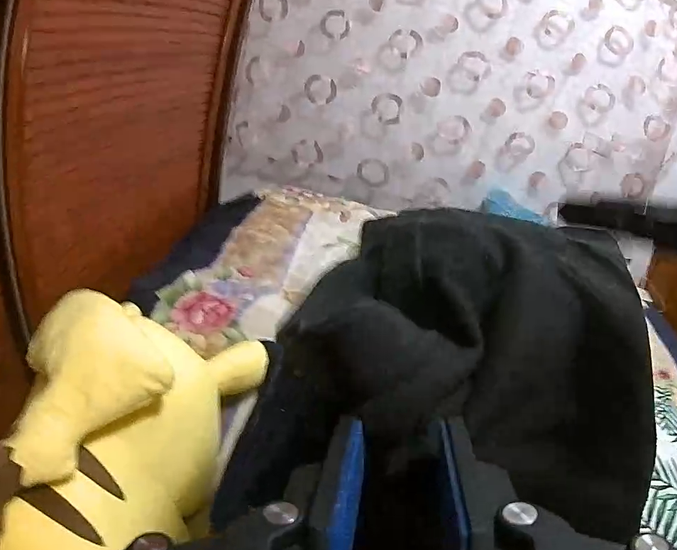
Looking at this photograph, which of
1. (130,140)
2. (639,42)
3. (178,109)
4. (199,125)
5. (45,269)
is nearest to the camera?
(45,269)

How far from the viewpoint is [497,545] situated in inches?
2.65

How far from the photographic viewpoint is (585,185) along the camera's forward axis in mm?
1850

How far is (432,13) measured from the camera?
1.632 m

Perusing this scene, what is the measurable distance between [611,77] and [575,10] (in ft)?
1.202

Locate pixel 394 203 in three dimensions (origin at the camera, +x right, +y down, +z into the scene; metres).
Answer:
(0.264, -0.345, 2.053)

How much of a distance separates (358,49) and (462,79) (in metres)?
0.481

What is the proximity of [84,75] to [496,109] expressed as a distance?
68.65 inches

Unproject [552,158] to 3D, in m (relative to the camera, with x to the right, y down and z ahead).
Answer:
(0.992, -0.576, 1.837)

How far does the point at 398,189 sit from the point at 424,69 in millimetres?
583

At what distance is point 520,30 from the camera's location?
1.598 m

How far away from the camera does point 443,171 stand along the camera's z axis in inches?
76.78

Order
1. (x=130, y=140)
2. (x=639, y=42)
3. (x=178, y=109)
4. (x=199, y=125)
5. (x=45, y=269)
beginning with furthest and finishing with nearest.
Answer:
(x=639, y=42)
(x=199, y=125)
(x=178, y=109)
(x=130, y=140)
(x=45, y=269)

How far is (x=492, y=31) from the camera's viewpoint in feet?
5.336

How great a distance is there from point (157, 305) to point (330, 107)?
1.453 m

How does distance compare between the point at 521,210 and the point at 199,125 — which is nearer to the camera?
the point at 199,125

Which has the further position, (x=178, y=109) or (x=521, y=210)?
(x=521, y=210)

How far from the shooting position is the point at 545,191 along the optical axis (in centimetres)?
191.2

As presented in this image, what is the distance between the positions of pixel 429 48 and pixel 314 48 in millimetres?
508

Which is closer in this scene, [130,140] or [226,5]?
[130,140]

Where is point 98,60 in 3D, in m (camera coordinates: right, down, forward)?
(-0.354, -0.312, 0.504)

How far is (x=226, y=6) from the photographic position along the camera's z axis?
0.830 m

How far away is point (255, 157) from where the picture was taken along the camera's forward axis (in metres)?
2.050
